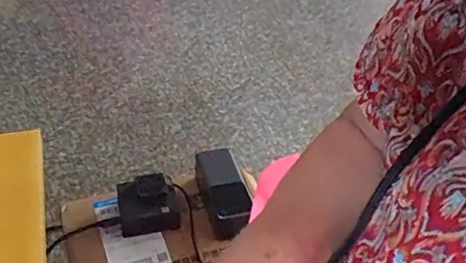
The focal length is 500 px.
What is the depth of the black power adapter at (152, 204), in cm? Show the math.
Edges: (118, 209), (177, 200)
Actual size ~ 8.0 cm
Apparent size = sqrt((177 - 118)**2 + (209 - 200)**2) = 60 px
Distance from the camera = focal length * actual size / apparent size = 500 * 8.0 / 60 = 66.7 cm
